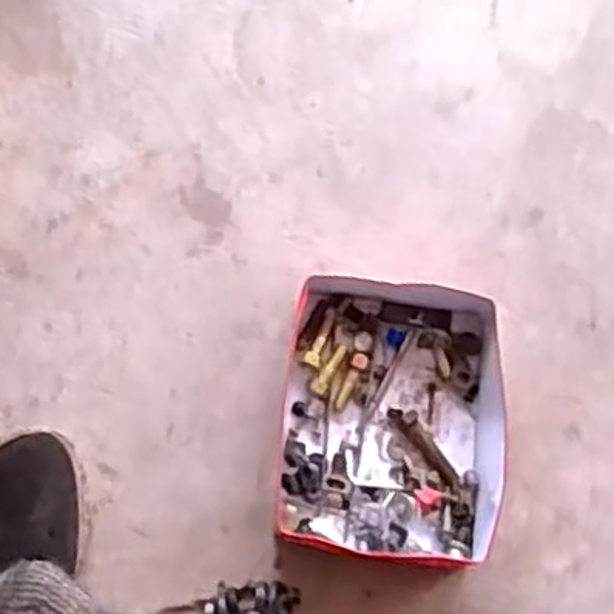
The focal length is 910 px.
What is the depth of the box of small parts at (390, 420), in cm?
71.4
